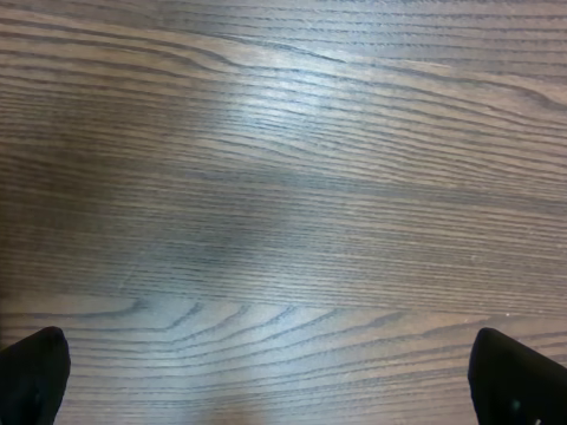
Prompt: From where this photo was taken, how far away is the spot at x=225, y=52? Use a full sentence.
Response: The range from the camera to the spot at x=225, y=52 is 21.2 cm.

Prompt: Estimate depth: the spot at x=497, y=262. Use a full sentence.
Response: The camera is separated from the spot at x=497, y=262 by 27.9 cm.

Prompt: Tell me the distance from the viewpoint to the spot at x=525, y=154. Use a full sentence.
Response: The distance from the camera to the spot at x=525, y=154 is 25.7 cm.

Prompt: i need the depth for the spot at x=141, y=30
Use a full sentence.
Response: In camera coordinates, the spot at x=141, y=30 has a depth of 20.2 cm.

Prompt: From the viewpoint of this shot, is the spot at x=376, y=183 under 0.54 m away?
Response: Yes.

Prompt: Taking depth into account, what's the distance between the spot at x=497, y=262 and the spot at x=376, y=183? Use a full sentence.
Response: The estimated distance from the spot at x=376, y=183 to the spot at x=497, y=262 is 11.2 cm.

